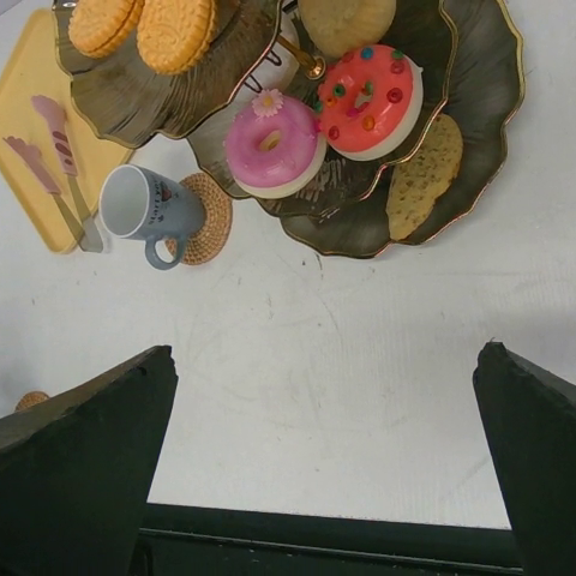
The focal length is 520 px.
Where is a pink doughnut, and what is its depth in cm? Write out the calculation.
Location: (276, 144)
Endpoints: (237, 183), (310, 110)
Size in the image = √((310 − 237)² + (183 − 110)²) = 103 px
Physical size ≈ 6.6 cm
Depth = focal length × physical size / size in the image = 520 × 6.6 / 103 = 33.3 cm
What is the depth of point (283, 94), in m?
0.341
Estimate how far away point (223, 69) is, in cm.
22.2
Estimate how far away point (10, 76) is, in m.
0.751
